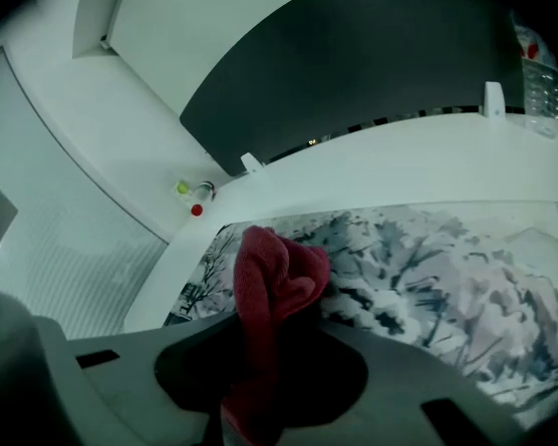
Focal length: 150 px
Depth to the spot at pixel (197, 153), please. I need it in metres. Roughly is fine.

0.61 m

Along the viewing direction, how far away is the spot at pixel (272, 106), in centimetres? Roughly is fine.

26 cm

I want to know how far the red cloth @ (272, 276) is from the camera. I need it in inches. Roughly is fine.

4 in

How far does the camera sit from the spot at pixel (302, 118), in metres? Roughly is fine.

0.27 m

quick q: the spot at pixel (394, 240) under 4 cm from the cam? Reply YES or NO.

NO

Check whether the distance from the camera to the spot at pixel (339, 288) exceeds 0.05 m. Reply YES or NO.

YES

